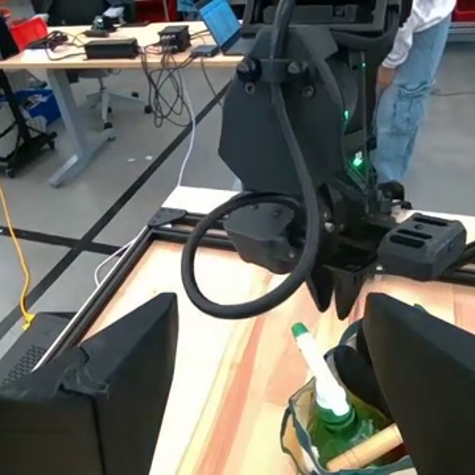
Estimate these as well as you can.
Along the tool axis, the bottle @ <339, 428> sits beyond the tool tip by 209 mm.
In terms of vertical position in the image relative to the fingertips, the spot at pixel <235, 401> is further down.
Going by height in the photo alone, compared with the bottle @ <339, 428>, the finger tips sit higher.
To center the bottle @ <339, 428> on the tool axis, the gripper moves 84 mm to the right and 236 mm down.
